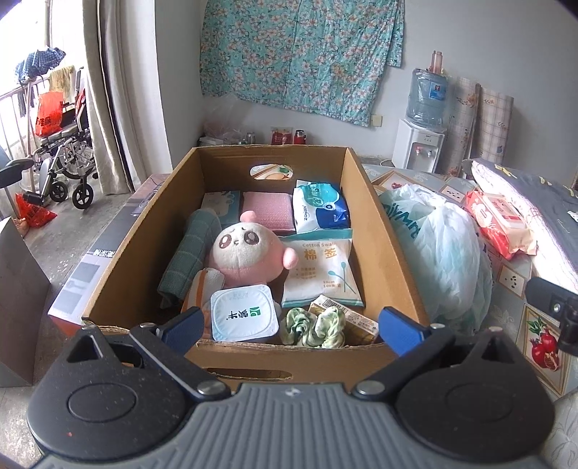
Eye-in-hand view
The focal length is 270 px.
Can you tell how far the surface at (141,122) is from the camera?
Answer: approx. 51.0 inches
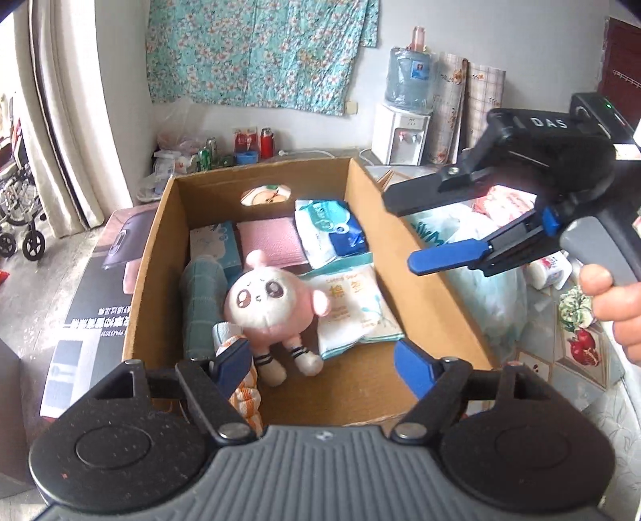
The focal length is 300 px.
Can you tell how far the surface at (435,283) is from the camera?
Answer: approx. 11.8 inches
